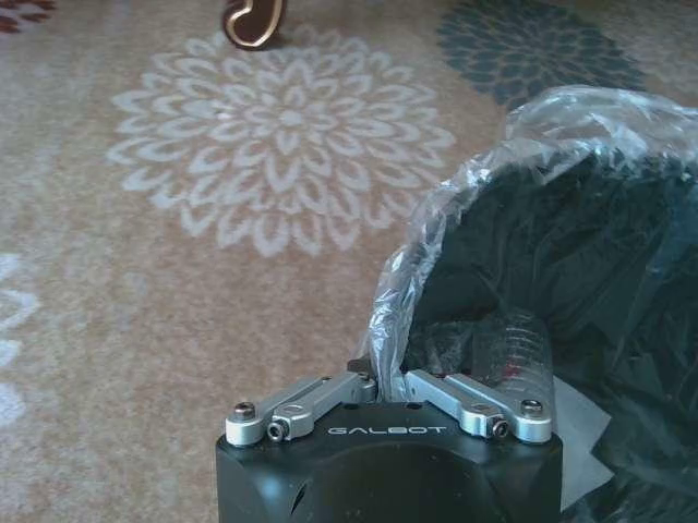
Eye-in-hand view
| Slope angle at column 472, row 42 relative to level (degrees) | 0° |
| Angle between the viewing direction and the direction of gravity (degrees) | 32° |
